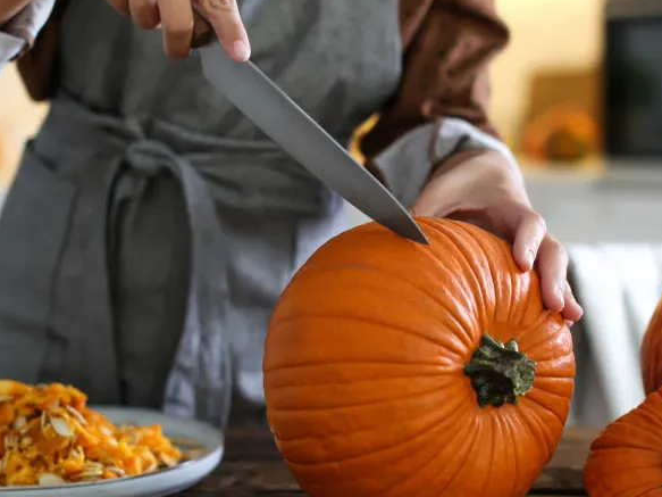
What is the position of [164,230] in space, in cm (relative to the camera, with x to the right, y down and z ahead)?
(-18, -2, 120)

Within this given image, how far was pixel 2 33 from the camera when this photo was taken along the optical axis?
0.97 metres

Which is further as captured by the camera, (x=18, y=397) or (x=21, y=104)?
(x=21, y=104)

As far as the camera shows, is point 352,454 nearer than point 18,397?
Yes

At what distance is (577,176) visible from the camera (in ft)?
10.9

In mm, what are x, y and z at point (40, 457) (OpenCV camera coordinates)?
(-220, 159, 838)

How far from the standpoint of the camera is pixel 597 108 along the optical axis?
161 inches

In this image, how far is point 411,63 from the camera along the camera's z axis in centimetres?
117

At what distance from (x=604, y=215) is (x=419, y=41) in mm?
2198

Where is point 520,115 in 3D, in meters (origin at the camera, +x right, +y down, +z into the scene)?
(0.73, -0.51, 4.13)

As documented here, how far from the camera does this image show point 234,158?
118 cm

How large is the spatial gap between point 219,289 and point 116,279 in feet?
0.45

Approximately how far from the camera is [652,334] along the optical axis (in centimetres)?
88

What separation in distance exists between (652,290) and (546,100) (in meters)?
2.50

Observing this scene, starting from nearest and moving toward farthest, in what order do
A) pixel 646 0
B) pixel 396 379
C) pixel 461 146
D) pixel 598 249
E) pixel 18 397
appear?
pixel 396 379
pixel 18 397
pixel 461 146
pixel 598 249
pixel 646 0

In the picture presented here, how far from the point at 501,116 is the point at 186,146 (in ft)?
10.2

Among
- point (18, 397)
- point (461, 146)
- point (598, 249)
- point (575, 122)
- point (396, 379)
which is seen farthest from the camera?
point (575, 122)

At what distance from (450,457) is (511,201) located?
0.26 metres

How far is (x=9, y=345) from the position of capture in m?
1.23

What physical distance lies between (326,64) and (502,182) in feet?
0.94

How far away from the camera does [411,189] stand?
3.67 ft

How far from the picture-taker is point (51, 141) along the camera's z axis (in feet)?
4.07

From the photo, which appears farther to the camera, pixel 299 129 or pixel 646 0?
pixel 646 0
